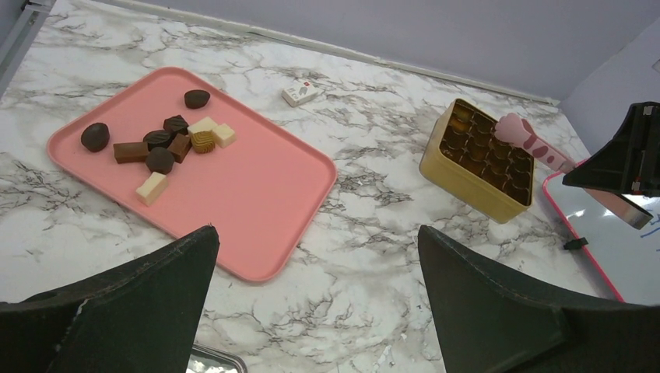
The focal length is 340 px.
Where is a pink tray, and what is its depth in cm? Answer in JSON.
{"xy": [251, 188], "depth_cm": 44.5}
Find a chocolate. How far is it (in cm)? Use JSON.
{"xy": [95, 137], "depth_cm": 39.0}
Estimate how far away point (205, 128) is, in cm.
45.5
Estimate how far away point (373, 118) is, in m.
0.609
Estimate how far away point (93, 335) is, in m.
0.071
